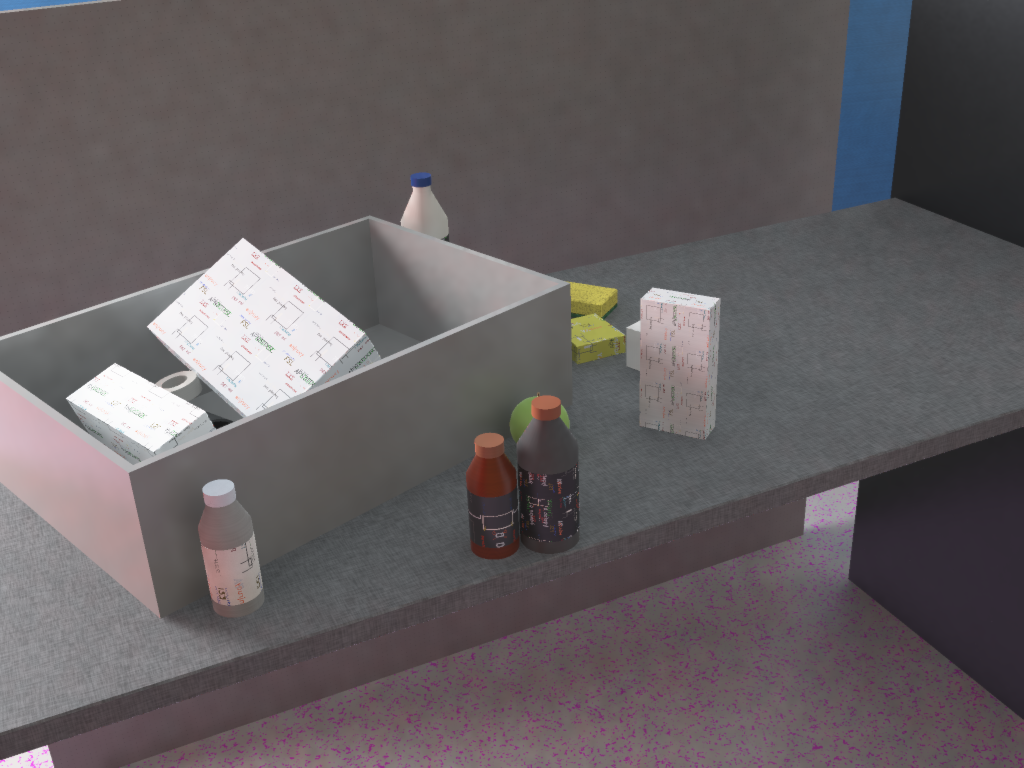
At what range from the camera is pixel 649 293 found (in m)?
1.41

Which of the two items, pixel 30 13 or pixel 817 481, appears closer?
pixel 817 481

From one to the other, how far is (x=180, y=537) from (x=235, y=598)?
8.1 cm

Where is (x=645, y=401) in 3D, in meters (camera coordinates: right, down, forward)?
(0.165, 0.022, 1.461)

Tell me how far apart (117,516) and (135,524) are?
0.04 metres

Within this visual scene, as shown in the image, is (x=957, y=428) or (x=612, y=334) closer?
(x=957, y=428)

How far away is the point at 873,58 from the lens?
14.148ft

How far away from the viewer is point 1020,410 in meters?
1.48

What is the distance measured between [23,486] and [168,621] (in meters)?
0.31

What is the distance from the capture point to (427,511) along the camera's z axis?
1329 mm

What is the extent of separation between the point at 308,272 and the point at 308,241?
1.77 inches

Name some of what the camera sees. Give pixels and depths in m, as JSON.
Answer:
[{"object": "bottle", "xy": [548, 480], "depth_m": 1.205}]

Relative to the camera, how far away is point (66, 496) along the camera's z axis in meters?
1.26

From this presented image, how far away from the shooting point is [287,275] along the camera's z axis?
143.3cm

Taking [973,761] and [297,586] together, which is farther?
[973,761]

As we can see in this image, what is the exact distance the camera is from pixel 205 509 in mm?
1136

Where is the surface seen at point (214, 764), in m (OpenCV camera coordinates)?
(-0.555, 0.710, 2.206)

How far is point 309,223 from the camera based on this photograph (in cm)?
194.1
